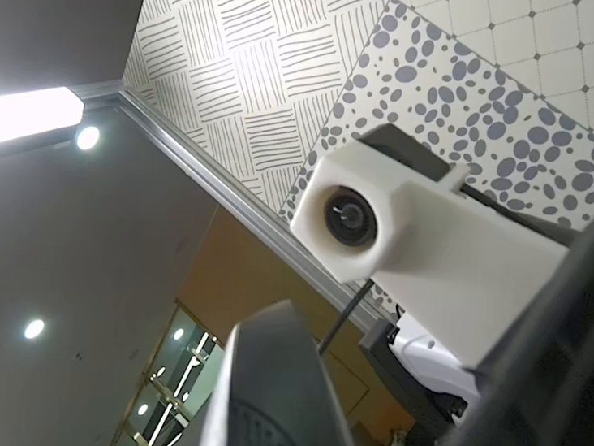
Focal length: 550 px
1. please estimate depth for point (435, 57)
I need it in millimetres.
614 mm
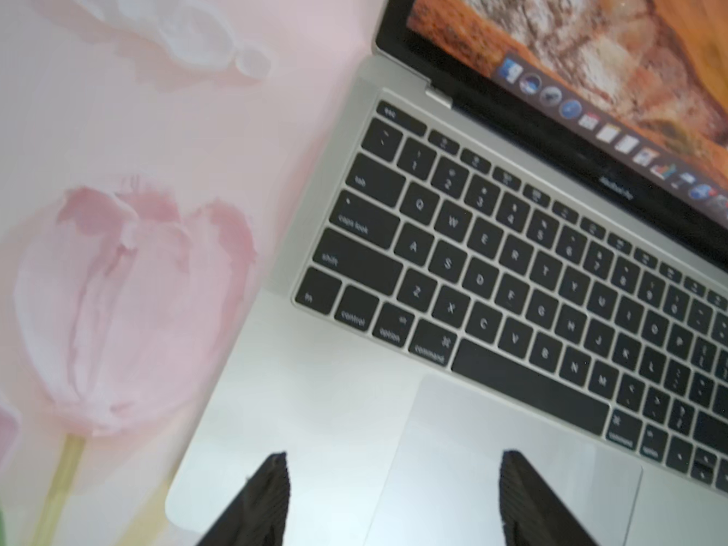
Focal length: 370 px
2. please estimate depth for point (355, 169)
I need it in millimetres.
175 mm
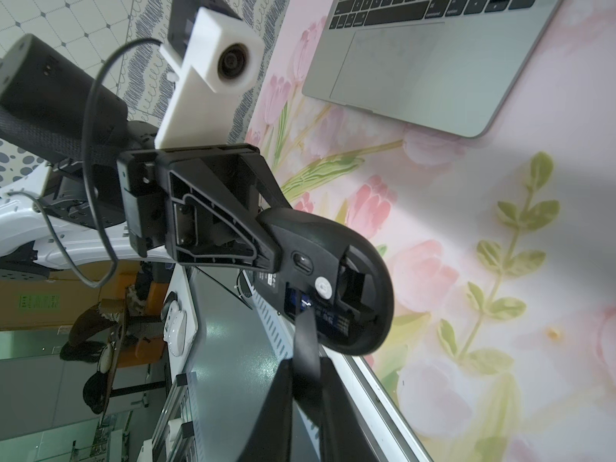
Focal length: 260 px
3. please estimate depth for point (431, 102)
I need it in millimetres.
250 mm
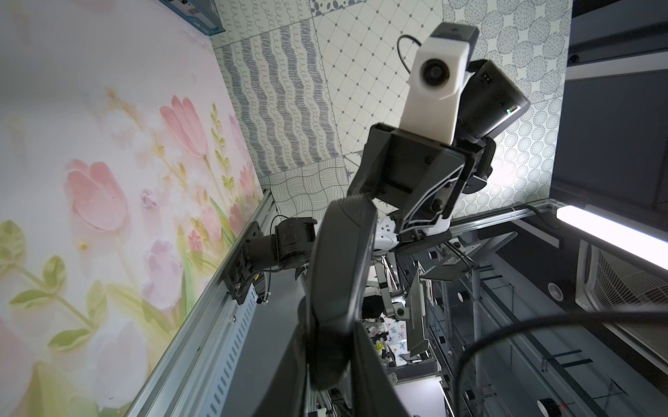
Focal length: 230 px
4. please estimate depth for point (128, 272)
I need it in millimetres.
241 mm
